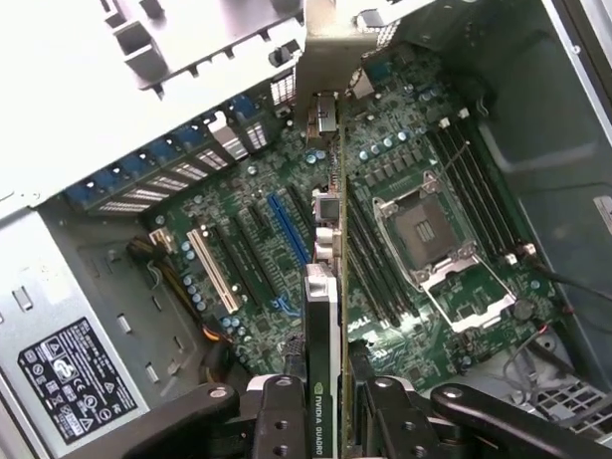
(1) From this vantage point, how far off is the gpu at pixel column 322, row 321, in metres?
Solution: 0.133
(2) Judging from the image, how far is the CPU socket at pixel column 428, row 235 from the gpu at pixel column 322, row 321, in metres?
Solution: 0.275
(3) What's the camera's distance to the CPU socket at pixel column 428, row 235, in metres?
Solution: 0.382
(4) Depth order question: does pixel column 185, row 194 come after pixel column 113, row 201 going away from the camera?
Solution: Yep.
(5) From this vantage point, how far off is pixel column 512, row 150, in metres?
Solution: 0.355
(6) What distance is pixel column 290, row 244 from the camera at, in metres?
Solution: 0.380
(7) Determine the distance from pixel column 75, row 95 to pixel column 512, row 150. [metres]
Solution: 0.427
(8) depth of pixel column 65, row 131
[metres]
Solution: 0.391
